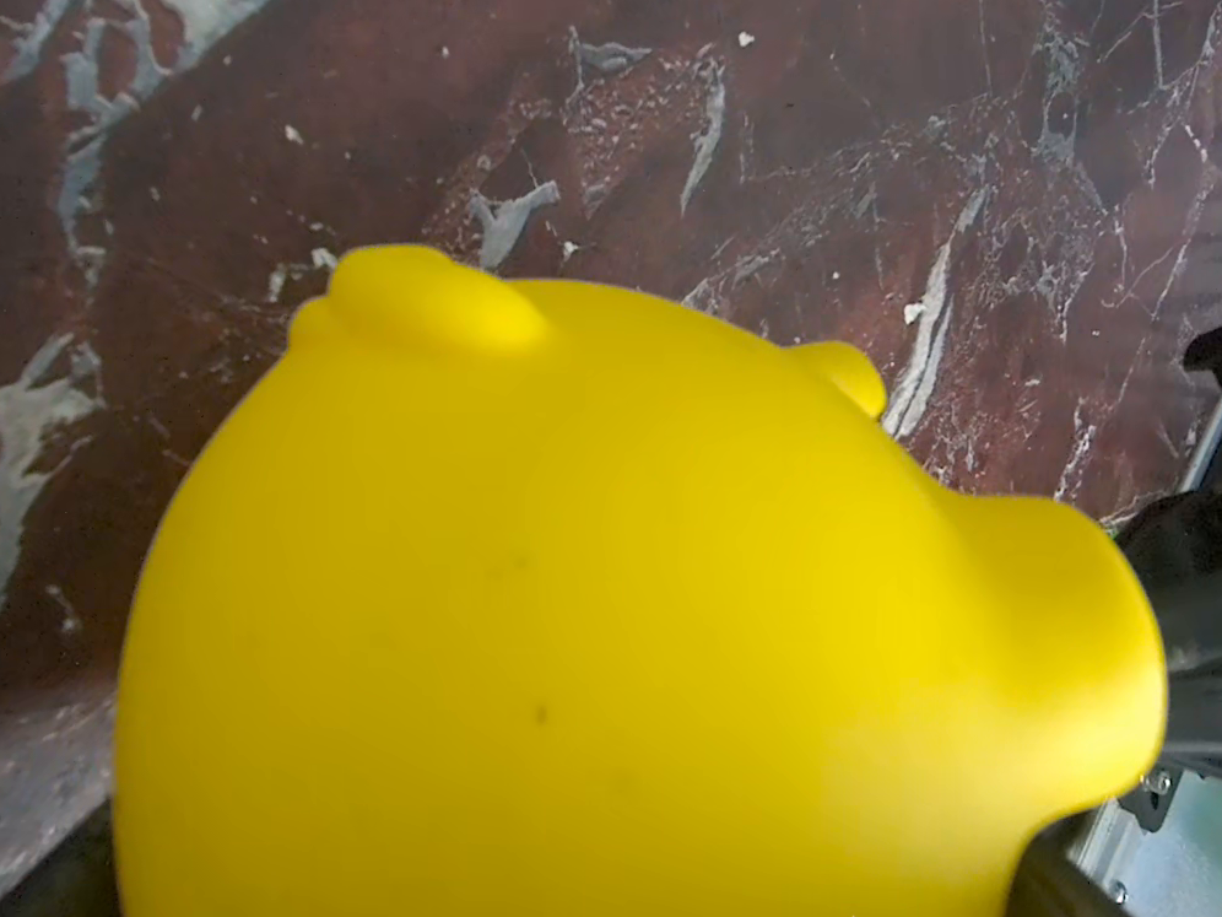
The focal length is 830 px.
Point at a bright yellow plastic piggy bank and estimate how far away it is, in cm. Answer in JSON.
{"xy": [615, 713], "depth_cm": 6.8}
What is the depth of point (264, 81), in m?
0.146
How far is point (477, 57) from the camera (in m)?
0.169
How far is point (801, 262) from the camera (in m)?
0.228
